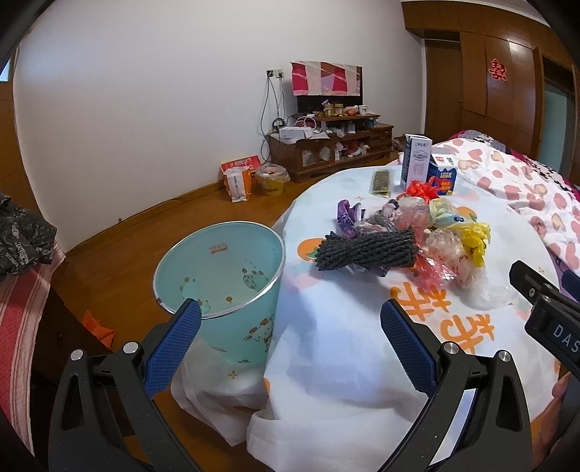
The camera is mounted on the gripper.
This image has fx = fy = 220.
Input: Camera-to-surface at (171, 196) range? Measure in cm. Number only.
Output: 185.6
Input: distance camera the surface at (320, 125)
Measure in cm. Number only.
Output: 187.6
Input: Camera-to-surface at (263, 163) range? Measure in cm. Number only.
Output: 220.6
Input: What's the distance between the surface at (431, 322) and the surface at (256, 413)? Measure in cm. Number only.
Output: 29.6
Input: Range to the surface at (431, 322)? Measure in cm. Number only.
Output: 19.9
